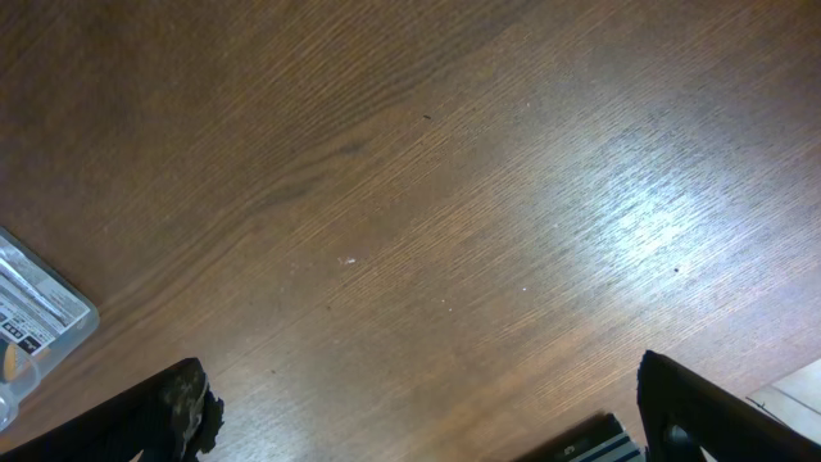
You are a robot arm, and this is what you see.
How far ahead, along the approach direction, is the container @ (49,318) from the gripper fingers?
15 cm
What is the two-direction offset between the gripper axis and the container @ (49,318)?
left by 24 cm; down by 10 cm
